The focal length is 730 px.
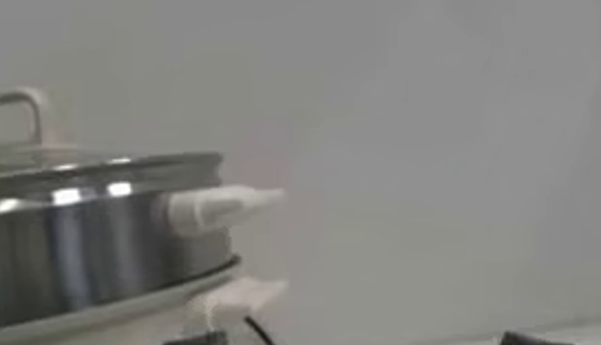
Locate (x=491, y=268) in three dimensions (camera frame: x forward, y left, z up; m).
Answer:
(0.749, -0.198, -0.099)

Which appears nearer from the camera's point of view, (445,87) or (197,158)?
(197,158)

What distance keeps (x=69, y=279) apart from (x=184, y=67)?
1.495 ft

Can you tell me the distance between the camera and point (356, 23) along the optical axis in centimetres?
75.9

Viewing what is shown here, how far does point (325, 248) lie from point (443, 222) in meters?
0.124

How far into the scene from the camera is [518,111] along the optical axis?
0.740 m

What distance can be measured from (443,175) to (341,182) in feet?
0.345

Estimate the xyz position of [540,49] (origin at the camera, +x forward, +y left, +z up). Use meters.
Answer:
(0.736, -0.244, 0.124)

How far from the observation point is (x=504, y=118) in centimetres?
74.2

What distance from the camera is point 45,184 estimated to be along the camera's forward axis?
1.189 feet

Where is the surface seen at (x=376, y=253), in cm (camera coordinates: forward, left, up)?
(75.9, -8.0, -8.4)

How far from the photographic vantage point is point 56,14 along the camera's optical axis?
2.636 ft

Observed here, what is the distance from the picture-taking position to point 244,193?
43.8 centimetres

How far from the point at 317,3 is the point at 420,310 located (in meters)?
0.337

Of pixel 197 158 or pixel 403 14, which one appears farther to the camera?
pixel 403 14

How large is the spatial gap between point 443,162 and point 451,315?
0.158 m

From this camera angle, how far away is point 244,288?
44.9 centimetres

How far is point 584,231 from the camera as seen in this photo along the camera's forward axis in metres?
0.740

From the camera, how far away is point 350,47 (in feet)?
2.495

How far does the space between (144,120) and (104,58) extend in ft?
0.260
